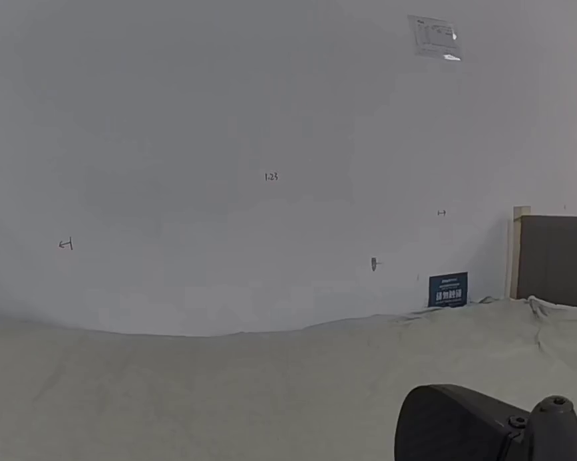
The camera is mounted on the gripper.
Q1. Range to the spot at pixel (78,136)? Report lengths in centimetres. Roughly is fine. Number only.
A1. 101

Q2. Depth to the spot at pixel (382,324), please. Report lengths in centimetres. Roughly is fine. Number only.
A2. 113

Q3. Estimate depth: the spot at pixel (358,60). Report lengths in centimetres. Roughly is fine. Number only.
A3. 120

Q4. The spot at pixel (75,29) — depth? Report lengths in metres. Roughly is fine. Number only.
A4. 0.98

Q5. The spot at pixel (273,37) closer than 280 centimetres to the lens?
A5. Yes

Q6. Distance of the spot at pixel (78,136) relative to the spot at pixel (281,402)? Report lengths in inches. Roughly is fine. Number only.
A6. 37

